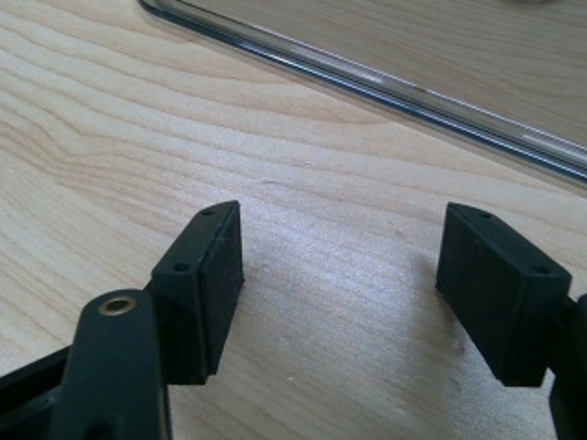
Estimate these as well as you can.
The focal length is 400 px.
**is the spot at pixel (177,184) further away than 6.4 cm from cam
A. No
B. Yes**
B. Yes

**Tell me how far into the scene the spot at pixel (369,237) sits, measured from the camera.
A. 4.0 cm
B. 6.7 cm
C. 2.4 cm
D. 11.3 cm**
D. 11.3 cm

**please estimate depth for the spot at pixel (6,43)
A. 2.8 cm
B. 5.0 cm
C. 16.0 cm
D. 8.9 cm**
C. 16.0 cm

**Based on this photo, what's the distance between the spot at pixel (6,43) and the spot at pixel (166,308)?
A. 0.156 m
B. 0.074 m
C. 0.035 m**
A. 0.156 m

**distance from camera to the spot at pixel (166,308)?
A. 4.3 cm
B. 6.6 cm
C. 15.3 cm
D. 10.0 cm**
B. 6.6 cm

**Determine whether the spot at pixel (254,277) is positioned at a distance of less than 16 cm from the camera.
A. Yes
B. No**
A. Yes

